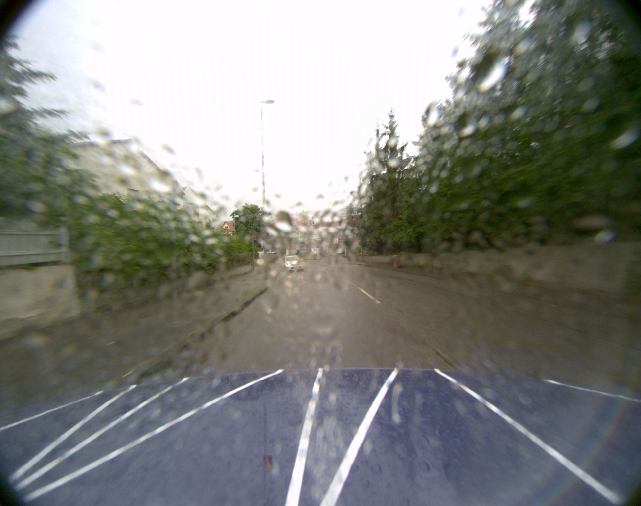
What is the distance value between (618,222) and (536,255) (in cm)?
223

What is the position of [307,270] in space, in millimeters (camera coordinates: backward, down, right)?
(-21963, 1428, -1406)

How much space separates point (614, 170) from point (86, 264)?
1169cm

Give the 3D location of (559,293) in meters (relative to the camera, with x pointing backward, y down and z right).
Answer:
(-6.68, 1.13, 7.07)

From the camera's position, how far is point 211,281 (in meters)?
11.9

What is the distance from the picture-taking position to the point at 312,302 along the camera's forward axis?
757cm

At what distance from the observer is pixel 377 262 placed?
75.3 feet

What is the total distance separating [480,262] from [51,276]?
1432 centimetres

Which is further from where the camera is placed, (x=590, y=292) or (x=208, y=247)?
(x=208, y=247)

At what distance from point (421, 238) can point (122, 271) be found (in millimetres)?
13834

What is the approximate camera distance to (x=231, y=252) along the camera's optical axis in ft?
57.1

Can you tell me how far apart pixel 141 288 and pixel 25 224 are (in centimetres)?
307

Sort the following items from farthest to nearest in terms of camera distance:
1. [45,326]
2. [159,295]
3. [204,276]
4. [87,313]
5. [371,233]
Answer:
[371,233] → [204,276] → [159,295] → [87,313] → [45,326]

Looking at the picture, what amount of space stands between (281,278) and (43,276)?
1207 centimetres

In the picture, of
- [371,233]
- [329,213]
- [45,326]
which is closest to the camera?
[45,326]

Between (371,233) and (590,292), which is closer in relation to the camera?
(590,292)

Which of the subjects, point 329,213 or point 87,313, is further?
point 329,213

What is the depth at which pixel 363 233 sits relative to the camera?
26.8 metres

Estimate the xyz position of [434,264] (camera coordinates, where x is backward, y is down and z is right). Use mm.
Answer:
(-14324, 559, 7178)

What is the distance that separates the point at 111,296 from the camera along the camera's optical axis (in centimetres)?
621

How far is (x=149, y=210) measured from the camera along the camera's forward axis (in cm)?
847

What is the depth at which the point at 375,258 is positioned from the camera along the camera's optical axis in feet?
78.5

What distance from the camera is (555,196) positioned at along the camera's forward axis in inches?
214
